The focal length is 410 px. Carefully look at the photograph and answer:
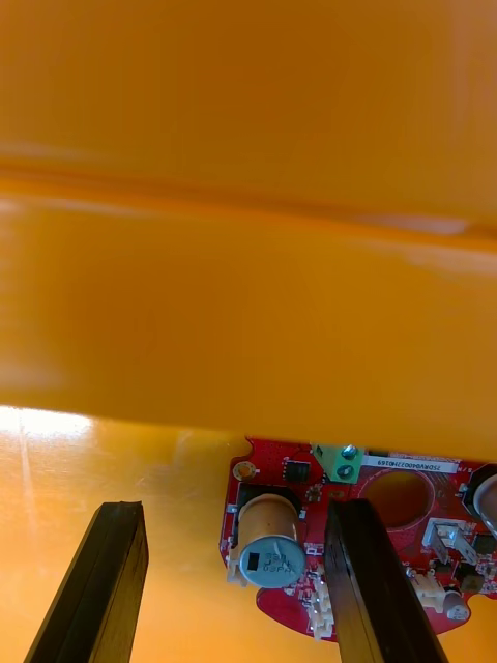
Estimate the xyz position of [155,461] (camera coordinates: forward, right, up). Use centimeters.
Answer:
(11.4, -2.3, -3.9)

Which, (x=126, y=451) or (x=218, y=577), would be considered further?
(x=218, y=577)

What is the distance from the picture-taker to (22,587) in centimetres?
14.1

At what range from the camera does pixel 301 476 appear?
10.8 centimetres

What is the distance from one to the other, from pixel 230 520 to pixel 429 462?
0.183 ft

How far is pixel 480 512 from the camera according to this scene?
10.5 cm

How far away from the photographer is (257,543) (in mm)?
94

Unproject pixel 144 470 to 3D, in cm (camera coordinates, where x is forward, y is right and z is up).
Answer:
(11.6, -2.7, -4.3)

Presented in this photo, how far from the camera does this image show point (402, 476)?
0.358ft

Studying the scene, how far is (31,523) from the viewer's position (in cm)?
12.6

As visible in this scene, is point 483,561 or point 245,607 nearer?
point 483,561

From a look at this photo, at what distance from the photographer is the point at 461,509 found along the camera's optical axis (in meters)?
0.11

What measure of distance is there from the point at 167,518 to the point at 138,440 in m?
0.03

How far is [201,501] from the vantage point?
0.399 feet

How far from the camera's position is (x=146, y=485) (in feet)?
0.39

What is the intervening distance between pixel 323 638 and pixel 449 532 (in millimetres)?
48

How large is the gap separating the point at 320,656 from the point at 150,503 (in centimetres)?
10.5

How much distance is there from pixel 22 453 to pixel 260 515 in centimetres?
6.8

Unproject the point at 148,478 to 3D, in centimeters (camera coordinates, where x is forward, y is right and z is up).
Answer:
(11.7, -2.6, -4.5)

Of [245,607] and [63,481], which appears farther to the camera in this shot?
[245,607]

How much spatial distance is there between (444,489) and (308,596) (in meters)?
0.05
